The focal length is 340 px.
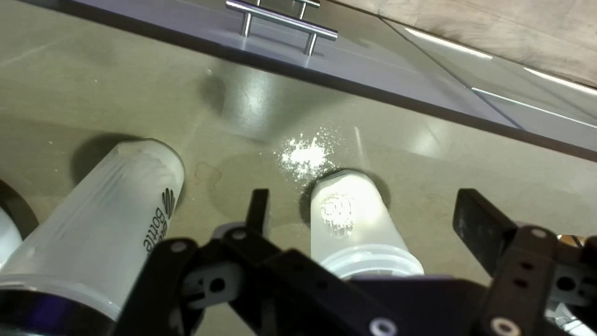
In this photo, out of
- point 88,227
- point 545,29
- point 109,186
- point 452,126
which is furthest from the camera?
point 545,29

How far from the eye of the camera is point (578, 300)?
0.113m

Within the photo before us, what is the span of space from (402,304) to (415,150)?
0.272 m

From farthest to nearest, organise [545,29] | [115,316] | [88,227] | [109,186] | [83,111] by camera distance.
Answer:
[545,29], [83,111], [109,186], [88,227], [115,316]

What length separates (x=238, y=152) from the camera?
12.95 inches

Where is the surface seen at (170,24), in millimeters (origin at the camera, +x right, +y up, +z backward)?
(-108, 121, -286)

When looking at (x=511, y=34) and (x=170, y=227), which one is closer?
(x=170, y=227)

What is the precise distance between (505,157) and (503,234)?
10.29 inches

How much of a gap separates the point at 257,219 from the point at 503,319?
0.082 metres

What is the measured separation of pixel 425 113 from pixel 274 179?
0.160 m

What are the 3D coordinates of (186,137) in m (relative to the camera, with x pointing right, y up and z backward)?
(-0.106, 0.029, -0.317)

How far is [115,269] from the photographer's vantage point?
19.8 centimetres

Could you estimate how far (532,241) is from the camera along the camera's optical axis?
113mm

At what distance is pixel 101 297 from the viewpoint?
178 mm

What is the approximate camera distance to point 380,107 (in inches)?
12.23

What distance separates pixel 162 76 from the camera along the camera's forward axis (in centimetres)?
28.4

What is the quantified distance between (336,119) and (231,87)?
0.098 metres

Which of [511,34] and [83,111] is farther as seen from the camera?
[511,34]

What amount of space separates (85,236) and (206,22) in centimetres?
21.8

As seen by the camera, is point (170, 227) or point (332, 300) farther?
point (170, 227)

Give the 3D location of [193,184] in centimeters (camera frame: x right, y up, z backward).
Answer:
(-10.9, -1.5, -34.8)

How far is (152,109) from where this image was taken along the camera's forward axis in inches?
11.80

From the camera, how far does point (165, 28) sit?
27.6cm
